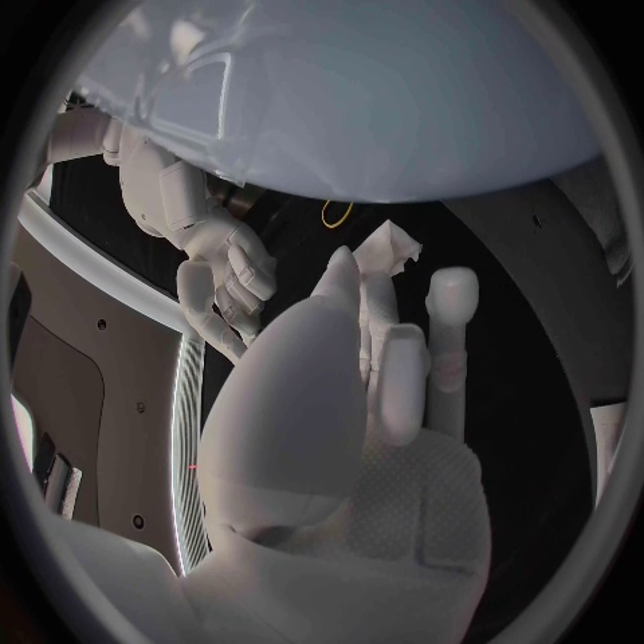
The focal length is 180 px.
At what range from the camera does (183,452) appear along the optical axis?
33.24 inches

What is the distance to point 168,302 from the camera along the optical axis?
42.05 inches

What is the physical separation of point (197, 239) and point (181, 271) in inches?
1.35

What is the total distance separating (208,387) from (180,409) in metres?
0.243

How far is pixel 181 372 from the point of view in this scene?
3.353 feet

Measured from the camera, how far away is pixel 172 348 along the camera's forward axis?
101.0cm

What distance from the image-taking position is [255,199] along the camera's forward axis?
898mm

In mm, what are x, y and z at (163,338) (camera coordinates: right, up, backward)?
(-1112, -83, -968)

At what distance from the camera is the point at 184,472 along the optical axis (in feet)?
2.615

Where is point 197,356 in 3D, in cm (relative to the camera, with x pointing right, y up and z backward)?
(-93.5, -19.3, -115.7)

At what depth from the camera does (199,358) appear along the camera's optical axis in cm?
115.8

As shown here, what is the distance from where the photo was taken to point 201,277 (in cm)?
13.5

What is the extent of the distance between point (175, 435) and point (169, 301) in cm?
77.3

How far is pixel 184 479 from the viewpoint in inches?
30.71

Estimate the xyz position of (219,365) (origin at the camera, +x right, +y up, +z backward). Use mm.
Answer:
(-640, -205, -999)
